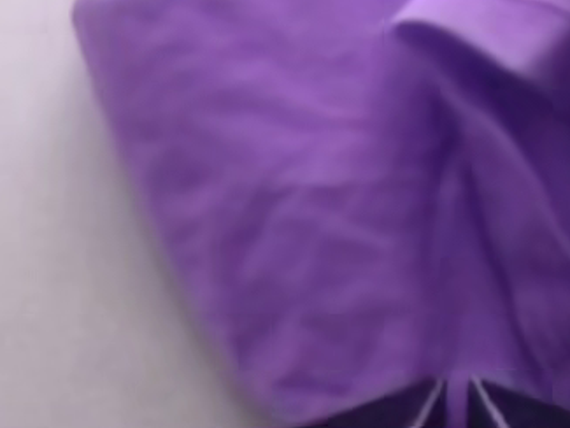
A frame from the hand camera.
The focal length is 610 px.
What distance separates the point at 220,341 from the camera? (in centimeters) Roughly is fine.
11 cm

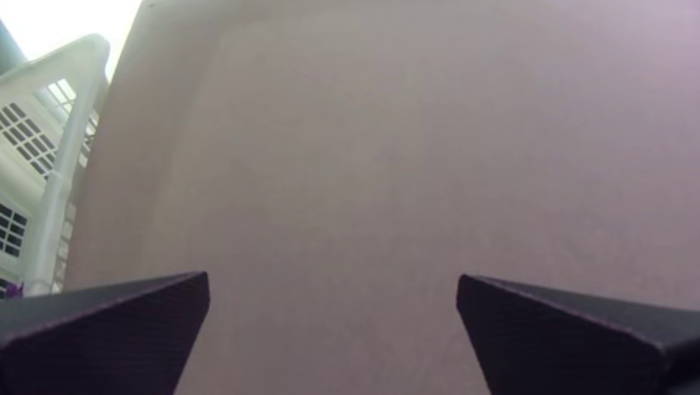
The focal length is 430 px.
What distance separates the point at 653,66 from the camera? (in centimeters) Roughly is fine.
38 cm

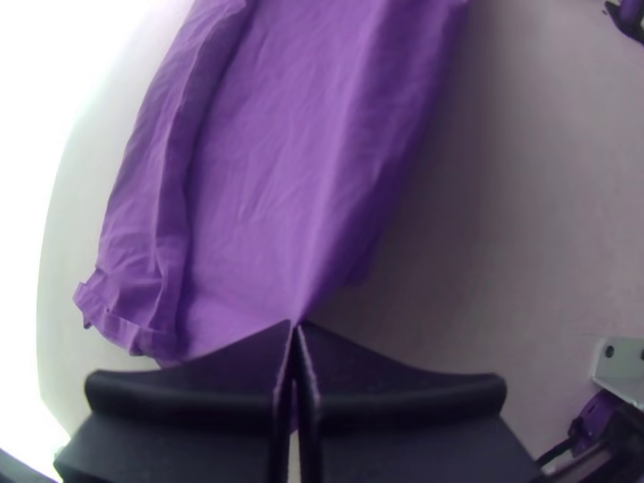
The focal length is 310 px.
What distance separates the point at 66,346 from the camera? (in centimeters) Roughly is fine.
28 cm

